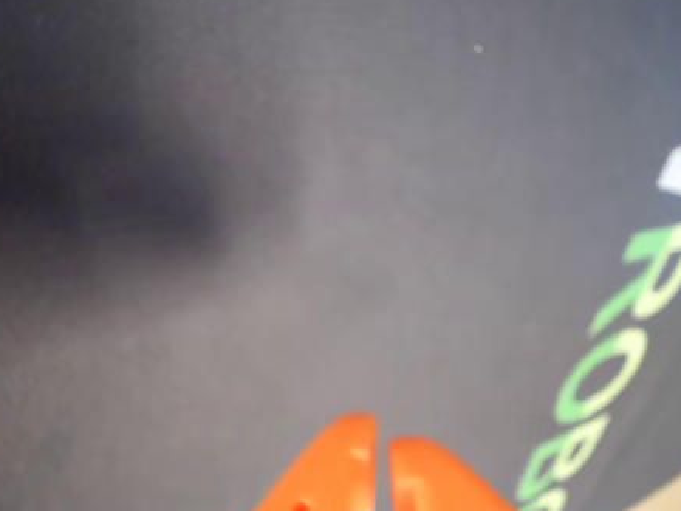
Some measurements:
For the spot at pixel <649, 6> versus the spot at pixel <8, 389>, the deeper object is the spot at pixel <649, 6>.
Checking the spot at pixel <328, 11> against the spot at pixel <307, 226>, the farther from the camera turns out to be the spot at pixel <307, 226>.
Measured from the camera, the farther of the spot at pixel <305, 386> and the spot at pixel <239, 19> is the spot at pixel <305, 386>.
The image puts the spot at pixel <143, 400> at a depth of 5.6 inches.
